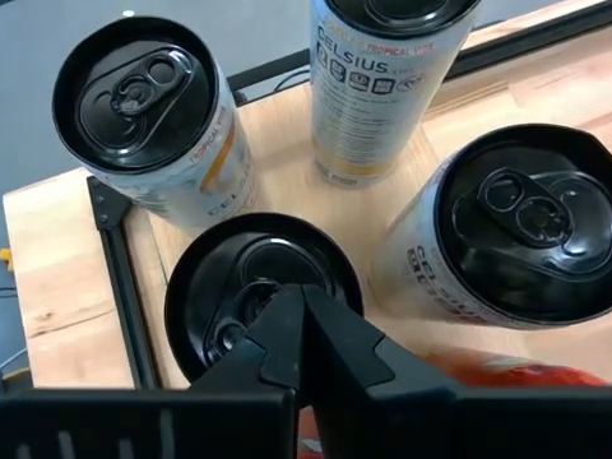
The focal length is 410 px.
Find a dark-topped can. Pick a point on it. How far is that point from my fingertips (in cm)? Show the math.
Where the fingertips would meet: at (303, 305), depth ≈ 11.0 cm
Dark-topped can: at (519, 247), depth ≈ 10.7 cm
Ahead = object depth - fingertip depth = 10.7 - 11.0 = -0.3 cm
Right of the fingertips ≈ 5.6 cm
Down from the fingertips ≈ -1.5 cm
Total distance = sqrt(ahead^2 + right^2 + down^2) = sqrt((-0.3)^2 + 5.6^2 + (-1.5)^2) = 5.8 cm
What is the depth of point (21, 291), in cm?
44.4
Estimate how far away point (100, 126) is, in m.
0.129
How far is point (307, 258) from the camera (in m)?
0.119
